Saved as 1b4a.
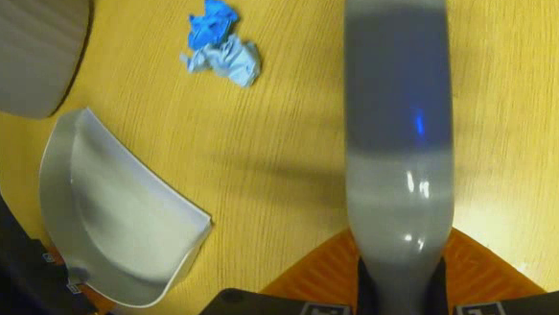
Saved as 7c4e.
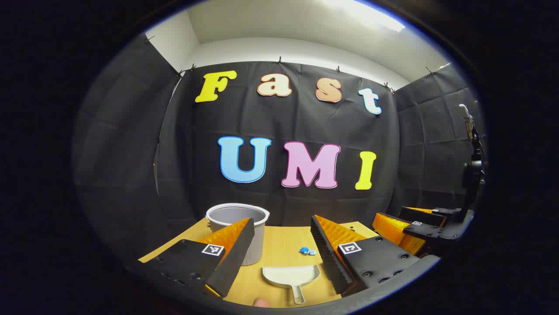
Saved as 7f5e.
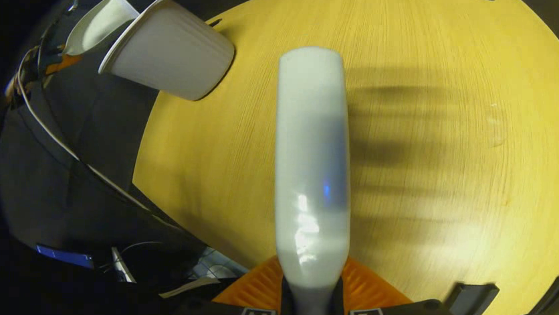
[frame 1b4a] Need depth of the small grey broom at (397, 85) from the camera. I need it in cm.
That's 8.5 cm.
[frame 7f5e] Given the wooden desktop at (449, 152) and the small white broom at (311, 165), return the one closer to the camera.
That's the small white broom.
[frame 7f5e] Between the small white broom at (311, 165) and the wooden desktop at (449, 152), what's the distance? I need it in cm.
18.4 cm
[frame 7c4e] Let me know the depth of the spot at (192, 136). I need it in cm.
I'd estimate 72.5 cm.
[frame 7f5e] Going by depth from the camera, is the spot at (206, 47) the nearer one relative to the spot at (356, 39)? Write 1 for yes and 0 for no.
0
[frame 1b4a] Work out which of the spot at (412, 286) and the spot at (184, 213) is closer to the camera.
Closer: the spot at (412, 286)
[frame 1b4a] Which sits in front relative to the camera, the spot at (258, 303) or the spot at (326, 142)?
It's the spot at (258, 303).
